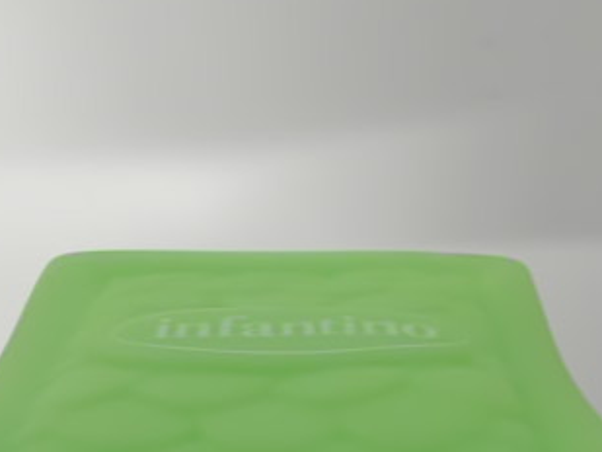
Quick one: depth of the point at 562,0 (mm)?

about 210 mm

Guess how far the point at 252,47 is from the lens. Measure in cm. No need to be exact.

about 21 cm

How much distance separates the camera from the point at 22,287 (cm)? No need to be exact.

about 23 cm

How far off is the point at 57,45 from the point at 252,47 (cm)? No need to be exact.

about 4 cm

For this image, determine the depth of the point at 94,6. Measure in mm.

about 210 mm

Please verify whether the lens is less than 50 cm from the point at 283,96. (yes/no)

yes

